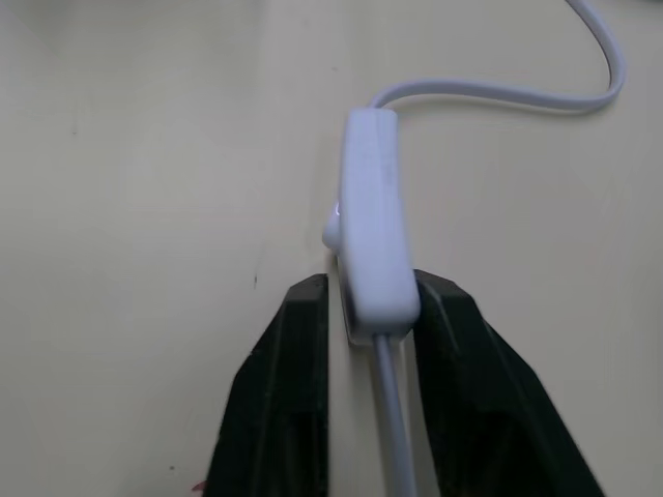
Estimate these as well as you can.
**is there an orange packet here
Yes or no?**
No

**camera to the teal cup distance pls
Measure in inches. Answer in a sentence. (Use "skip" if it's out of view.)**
skip

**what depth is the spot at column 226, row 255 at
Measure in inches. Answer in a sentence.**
In this image, the depth of the spot at column 226, row 255 is roughly 4 in.

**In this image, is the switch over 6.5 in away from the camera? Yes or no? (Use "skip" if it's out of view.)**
No

